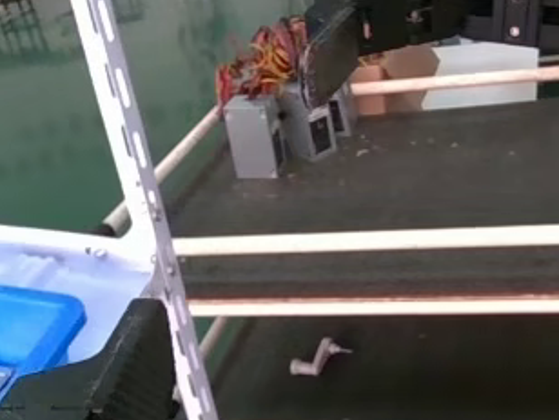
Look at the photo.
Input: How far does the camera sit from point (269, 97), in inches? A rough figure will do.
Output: Its depth is about 62 in.
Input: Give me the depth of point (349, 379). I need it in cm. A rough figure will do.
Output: 149 cm or so.
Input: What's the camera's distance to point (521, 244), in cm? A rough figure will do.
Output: Approximately 112 cm.
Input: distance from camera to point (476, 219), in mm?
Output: 1237 mm, roughly.
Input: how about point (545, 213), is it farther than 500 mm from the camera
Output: Yep.
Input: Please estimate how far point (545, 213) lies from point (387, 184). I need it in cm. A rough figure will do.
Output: roughly 33 cm
